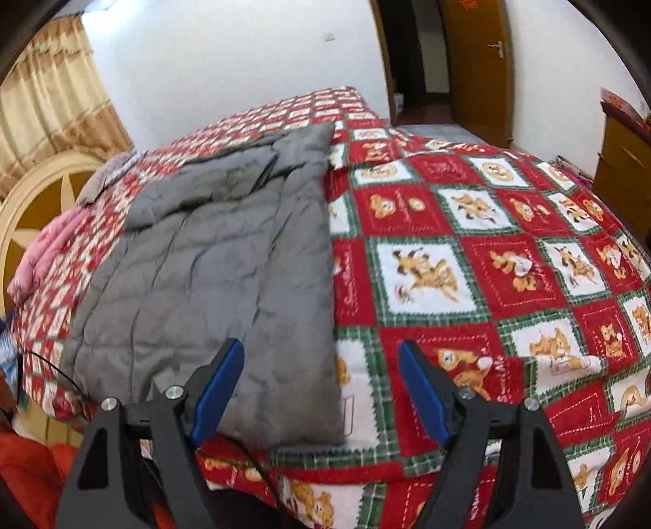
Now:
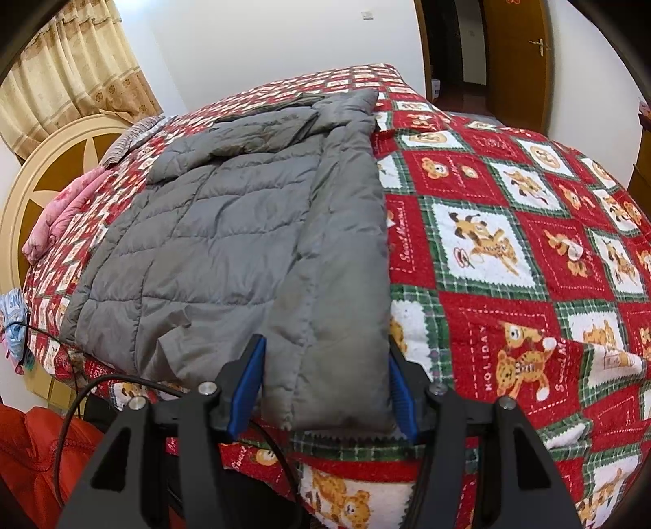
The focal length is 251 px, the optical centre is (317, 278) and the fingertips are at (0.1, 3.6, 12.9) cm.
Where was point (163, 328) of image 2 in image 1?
[156, 371]
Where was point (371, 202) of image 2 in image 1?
[318, 254]
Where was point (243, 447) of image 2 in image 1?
[234, 467]
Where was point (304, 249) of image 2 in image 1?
[265, 299]
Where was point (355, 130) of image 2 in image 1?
[308, 176]
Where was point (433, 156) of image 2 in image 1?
[382, 192]
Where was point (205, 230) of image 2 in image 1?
[182, 282]
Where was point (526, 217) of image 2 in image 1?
[471, 241]
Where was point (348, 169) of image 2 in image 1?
[300, 221]
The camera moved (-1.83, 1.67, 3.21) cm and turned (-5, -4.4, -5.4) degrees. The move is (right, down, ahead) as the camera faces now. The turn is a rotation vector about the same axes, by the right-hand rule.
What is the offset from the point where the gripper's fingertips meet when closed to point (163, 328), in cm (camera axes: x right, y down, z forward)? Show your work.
Match in image 1: (156, 371)
Lens distortion: too large to triangulate
Depth by eye ≈ 17.7 cm
Right of the camera ≈ -12.8 cm
Down from the camera ≈ 4.1 cm
From the fingertips = (right, down, depth) − fingertips = (-12.8, 4.1, 17.7) − (0.1, 3.6, 12.9) = (-12.9, 0.5, 4.8) cm
Between the fingers? no
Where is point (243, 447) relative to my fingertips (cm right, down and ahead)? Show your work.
Match in image 1: (234, 467)
Lens distortion: too large to triangulate
Depth by eye ≈ 13.8 cm
Right of the camera ≈ -5.1 cm
Down from the camera ≈ 11.7 cm
From the fingertips = (right, down, depth) − fingertips = (-5.1, 11.7, 13.8) − (0.1, 3.6, 12.9) = (-5.2, 8.1, 0.9) cm
Between the fingers? no
